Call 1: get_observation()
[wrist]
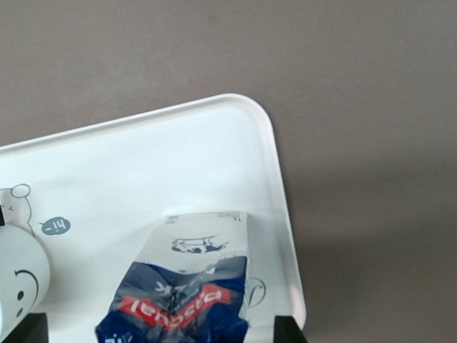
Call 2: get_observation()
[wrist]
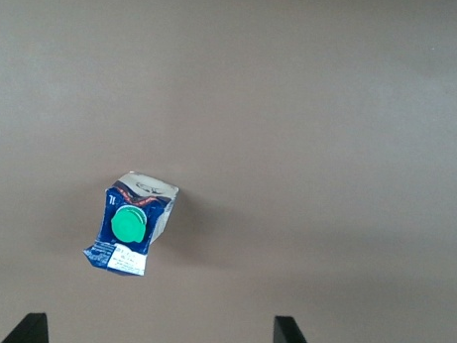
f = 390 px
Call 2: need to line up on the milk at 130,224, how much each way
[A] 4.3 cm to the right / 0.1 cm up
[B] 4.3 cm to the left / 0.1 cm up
B
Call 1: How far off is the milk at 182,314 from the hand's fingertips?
1.5 cm
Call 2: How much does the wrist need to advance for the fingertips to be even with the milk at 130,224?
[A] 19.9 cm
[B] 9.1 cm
A
